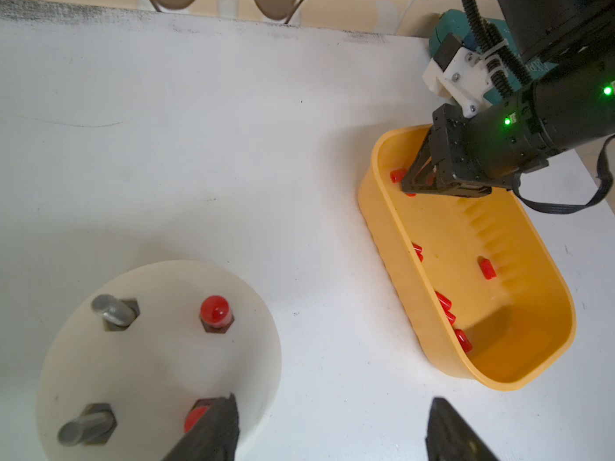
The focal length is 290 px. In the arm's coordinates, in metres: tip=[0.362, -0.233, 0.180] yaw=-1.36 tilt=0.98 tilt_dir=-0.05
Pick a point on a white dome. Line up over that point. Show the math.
White dome: at (154, 349)
Where the gripper would land: (260, 406)
Error right in the image ~ -0.064 m
Error up in the image ~ 0.023 m
Image right, in the arm's axes = (cos(yaw), sin(yaw)) = (cos(-1.36), sin(-1.36)) = (0.209, -0.978)
Image up, in the arm's axes = (-sin(yaw), cos(yaw)) = (0.978, 0.209)
Move = error right * image right + error up * image up = -0.064 * (0.209, -0.978) + 0.023 * (0.978, 0.209) = (0.009, 0.067) m
Goal = tip + move = (0.362, -0.233) + (0.009, 0.067) = (0.371, -0.166) m
Distance to move = sqrt(0.009**2 + 0.067**2) = 0.068 m
Lined up to begin with (within 0.02 m)? 0.068 >= 0.02, so no
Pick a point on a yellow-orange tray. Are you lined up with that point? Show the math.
Yellow-orange tray: at (506, 349)
Where the gripper would land: (260, 406)
Error right in the image ~ 0.250 m
Error up in the image ~ 0.049 m
Image right, in the arm's axes = (cos(yaw), sin(yaw)) = (cos(-1.36), sin(-1.36)) = (0.209, -0.978)
Image up, in the arm's axes = (-sin(yaw), cos(yaw)) = (0.978, 0.209)
Move = error right * image right + error up * image up = 0.250 * (0.209, -0.978) + 0.049 * (0.978, 0.209) = (0.100, -0.234) m
Goal = tip + move = (0.362, -0.233) + (0.100, -0.234) = (0.462, -0.467) m
Distance to move = sqrt(0.100**2 + (-0.234)**2) = 0.254 m
Lined up (within 0.02 m)? 0.254 >= 0.02, so no
